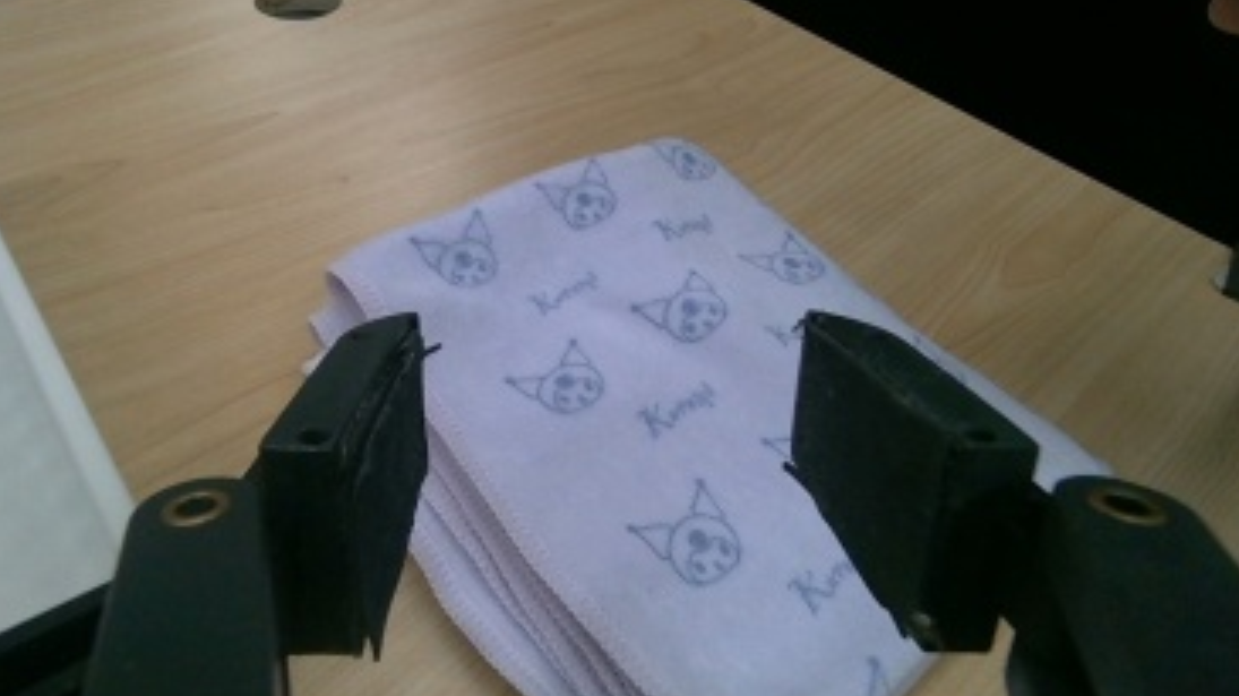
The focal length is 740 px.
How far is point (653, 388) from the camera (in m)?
0.22
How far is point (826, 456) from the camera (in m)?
0.09
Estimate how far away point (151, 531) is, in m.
0.06
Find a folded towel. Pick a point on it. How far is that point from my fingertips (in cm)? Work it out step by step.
Where the fingertips would meet: at (599, 375), depth ≈ 11.4 cm
Folded towel: at (633, 412), depth ≈ 21.7 cm
Ahead = object depth - fingertip depth = 21.7 - 11.4 = 10.3 cm
Right of the fingertips ≈ 1.9 cm
Down from the fingertips ≈ 1.8 cm
Distance = sqrt(ahead^2 + right^2 + down^2) = sqrt(10.3^2 + 1.9^2 + 1.8^2) = 10.6 cm
